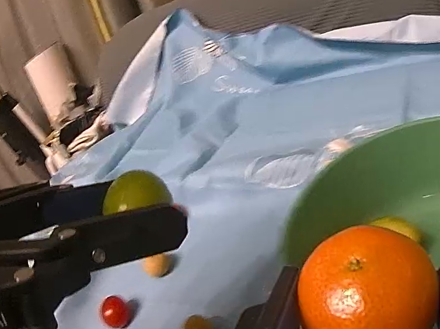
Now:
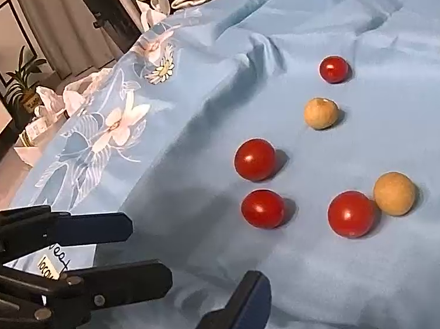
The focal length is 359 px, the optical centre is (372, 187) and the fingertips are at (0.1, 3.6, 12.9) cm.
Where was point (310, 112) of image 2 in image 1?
[146, 264]
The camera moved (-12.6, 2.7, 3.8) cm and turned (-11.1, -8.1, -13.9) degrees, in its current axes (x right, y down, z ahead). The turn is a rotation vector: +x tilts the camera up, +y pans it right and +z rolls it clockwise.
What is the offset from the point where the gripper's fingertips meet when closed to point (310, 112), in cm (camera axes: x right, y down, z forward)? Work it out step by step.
In image 1: (146, 264)
Lens distortion: too large to triangulate
Depth by eye ≈ 27.8 cm
Right of the camera ≈ -4.9 cm
Down from the camera ≈ -6.0 cm
Offset = (right, down, depth) − fingertips = (-4.9, -6.0, 27.8) − (0.1, 3.6, 12.9) = (-5.0, -9.6, 14.9) cm
Between the fingers? no
